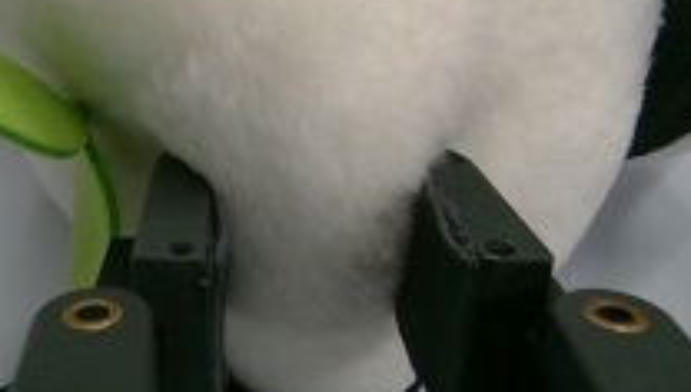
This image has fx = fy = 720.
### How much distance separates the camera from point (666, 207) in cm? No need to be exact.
26

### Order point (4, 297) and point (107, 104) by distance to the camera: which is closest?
point (107, 104)

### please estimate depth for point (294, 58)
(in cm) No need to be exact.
8

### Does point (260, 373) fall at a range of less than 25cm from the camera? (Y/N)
Y.

